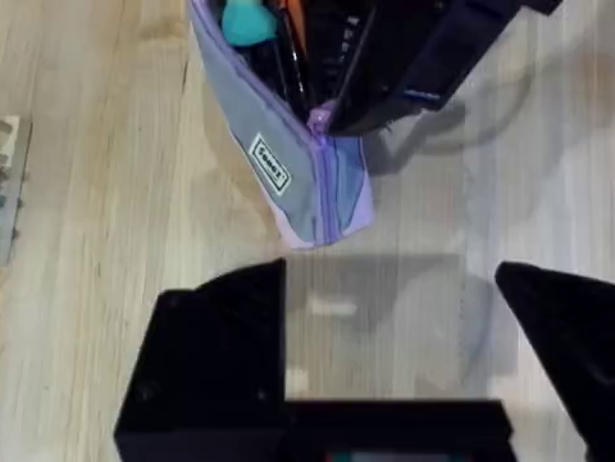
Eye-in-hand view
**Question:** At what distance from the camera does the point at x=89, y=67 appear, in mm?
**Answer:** ~399 millimetres

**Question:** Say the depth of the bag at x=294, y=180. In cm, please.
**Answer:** ~30.3 centimetres

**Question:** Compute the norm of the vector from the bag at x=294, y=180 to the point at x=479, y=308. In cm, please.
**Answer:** ~16.5 centimetres

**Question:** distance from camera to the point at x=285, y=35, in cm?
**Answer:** ~34.8 centimetres

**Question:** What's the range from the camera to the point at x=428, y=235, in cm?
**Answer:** ~35.3 centimetres

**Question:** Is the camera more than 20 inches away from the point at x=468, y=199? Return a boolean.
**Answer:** false

